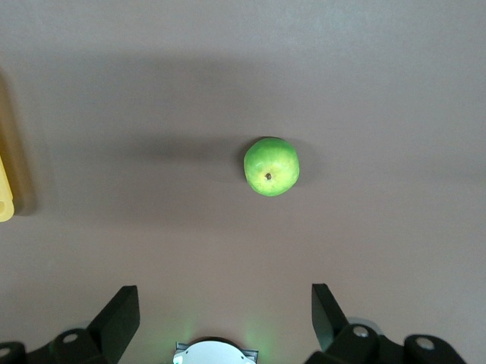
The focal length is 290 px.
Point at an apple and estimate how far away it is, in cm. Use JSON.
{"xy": [270, 162], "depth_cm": 39.2}
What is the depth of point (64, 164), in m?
0.477
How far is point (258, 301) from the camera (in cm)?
59.3
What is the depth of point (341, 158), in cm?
44.8
